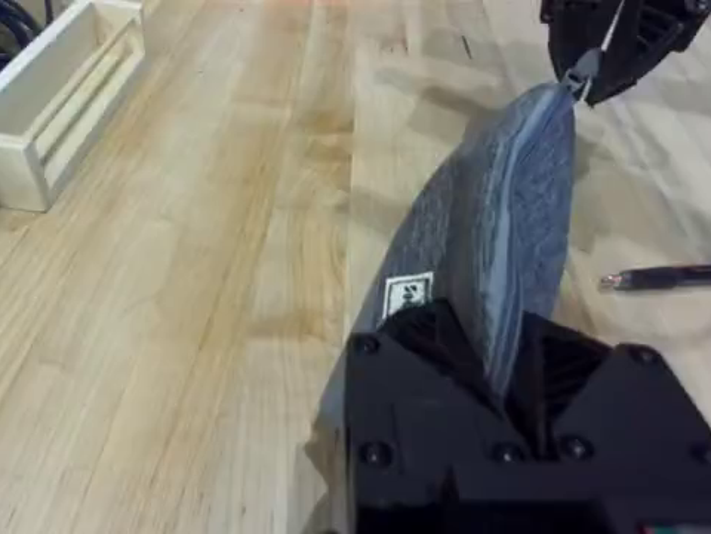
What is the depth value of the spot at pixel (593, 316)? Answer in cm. 30.0cm
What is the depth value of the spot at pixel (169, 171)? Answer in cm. 32.6cm
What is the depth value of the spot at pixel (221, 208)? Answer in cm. 31.1cm
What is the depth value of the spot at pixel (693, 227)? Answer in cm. 37.3cm
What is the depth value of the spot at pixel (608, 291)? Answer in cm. 31.5cm
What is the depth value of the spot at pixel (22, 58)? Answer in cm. 31.0cm
